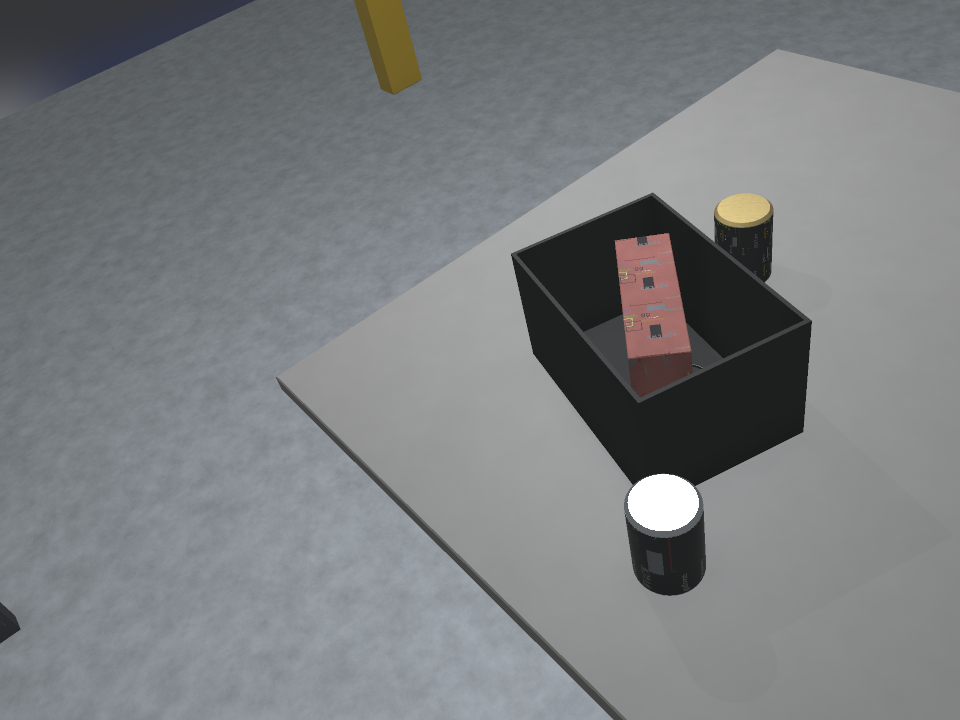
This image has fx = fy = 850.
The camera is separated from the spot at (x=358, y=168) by 334.3 centimetres.
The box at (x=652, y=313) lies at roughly 92.2 centimetres from the camera.
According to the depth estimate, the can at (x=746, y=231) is 109.4 centimetres from the camera.
